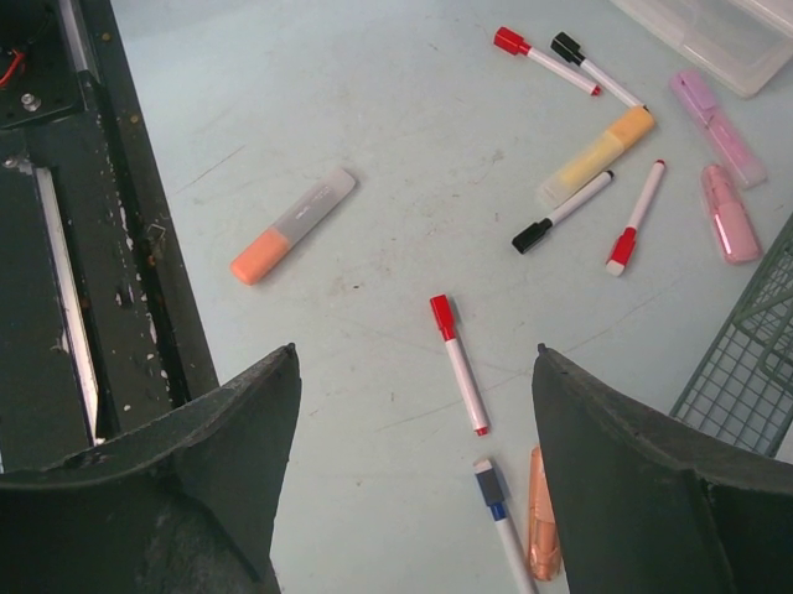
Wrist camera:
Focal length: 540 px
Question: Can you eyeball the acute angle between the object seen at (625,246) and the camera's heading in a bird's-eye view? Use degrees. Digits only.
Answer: 34

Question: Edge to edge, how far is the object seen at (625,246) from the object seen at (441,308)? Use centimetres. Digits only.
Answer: 12.7

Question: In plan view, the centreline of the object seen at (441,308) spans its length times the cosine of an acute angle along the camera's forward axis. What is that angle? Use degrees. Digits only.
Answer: 13

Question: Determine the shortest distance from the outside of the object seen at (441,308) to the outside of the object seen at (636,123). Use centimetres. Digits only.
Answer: 11.7

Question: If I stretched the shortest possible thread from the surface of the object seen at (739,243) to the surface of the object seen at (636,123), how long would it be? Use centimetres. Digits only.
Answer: 5.6

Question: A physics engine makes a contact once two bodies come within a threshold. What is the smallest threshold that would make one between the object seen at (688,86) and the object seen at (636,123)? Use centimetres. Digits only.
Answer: 3.8

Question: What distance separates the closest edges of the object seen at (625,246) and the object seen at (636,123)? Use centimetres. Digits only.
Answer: 2.4

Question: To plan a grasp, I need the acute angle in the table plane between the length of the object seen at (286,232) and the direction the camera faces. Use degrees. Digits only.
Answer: 44

